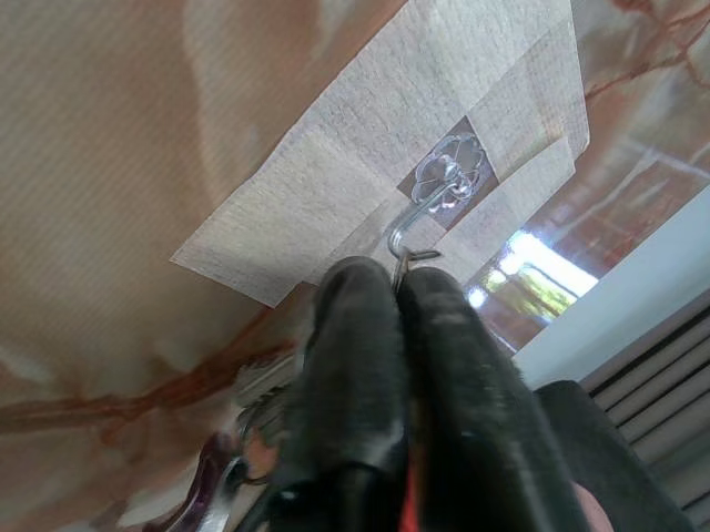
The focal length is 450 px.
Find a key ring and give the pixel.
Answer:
(260, 415)

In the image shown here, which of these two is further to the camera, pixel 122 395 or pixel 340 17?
pixel 122 395

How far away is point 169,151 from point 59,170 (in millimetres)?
17

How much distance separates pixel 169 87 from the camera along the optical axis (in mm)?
70

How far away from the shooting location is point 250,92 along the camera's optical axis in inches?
3.03

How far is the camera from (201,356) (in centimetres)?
11.7

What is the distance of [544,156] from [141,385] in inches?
5.12

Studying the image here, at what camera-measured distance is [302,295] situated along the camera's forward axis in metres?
0.120

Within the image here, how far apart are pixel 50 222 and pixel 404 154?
7.1 centimetres

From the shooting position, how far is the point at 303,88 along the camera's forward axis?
0.081 meters

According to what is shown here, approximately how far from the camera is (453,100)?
9.9 centimetres

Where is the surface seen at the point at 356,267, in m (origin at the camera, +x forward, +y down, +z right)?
(0.099, 0.001, 0.001)

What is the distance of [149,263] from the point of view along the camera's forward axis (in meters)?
0.090

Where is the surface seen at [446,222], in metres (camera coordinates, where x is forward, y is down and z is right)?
(0.130, -0.012, 0.027)

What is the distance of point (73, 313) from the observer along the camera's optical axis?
8.9cm

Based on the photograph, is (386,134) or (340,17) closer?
(340,17)

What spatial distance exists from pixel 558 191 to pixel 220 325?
0.402 ft
